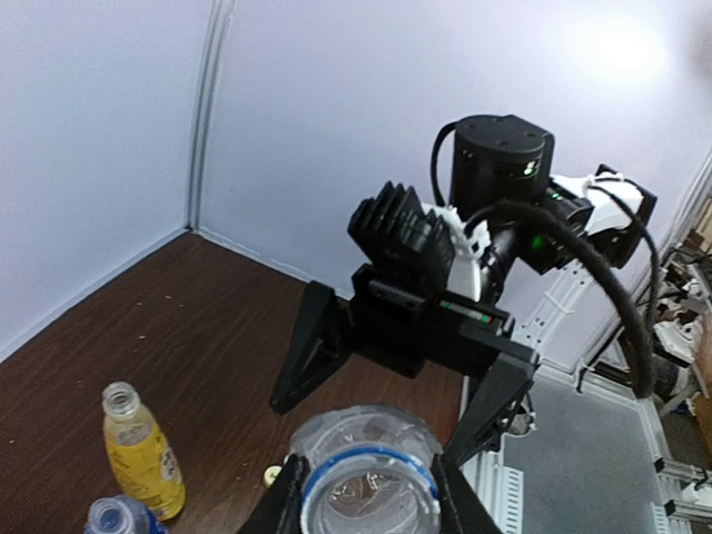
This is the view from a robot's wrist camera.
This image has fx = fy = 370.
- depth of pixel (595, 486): 20.6 in
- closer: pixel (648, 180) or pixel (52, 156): Pixel (52, 156)
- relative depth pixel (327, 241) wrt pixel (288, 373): 23.9 in
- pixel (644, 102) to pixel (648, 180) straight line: 5.8 in
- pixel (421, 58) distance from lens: 22.9 in
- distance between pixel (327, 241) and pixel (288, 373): 24.5 in
